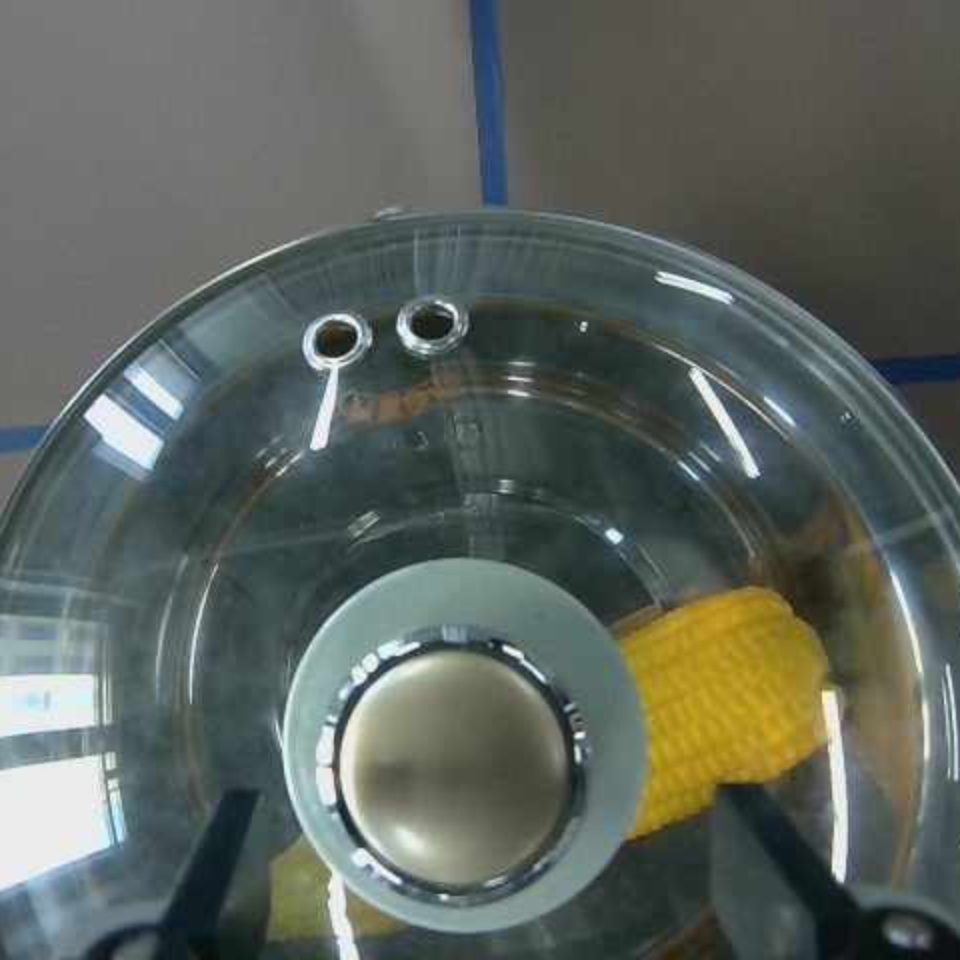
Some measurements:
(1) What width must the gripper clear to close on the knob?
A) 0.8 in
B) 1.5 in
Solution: B
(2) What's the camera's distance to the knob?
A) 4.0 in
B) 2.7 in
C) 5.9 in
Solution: C
